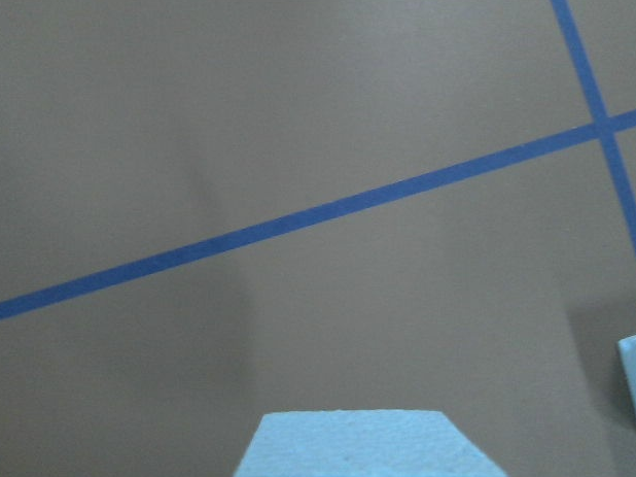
So how far away from us is pixel <106, 161> in this picture? -> 11 in
Pixel <190, 162> to pixel <401, 54>, how far? -> 6 in
Quick one: depth of pixel <589, 284>? -> 11 in
What's the camera depth reading for pixel <401, 54>? -> 11 in
Guess how far pixel <284, 23> is from the lens. -> 11 in
For this image, determine the depth of pixel <190, 162>. -> 11 in
How far would I have to move to get from pixel <106, 161> to pixel <589, 284> in a straight line? -> 12 in
